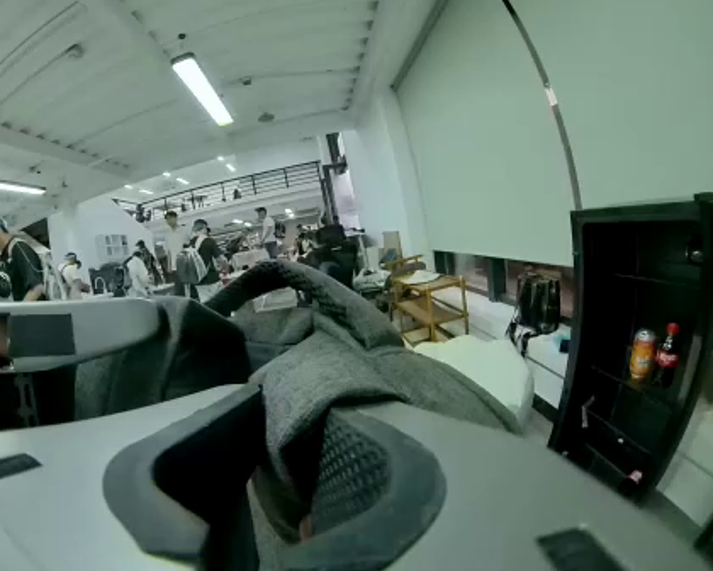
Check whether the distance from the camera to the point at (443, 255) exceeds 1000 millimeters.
Yes.
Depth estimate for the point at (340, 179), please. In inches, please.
204.7 inches.
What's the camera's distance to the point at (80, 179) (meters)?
2.232 meters.
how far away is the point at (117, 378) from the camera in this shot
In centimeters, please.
9.8 centimeters.
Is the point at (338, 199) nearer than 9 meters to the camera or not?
Yes.
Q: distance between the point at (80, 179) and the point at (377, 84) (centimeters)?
444.8 centimeters.
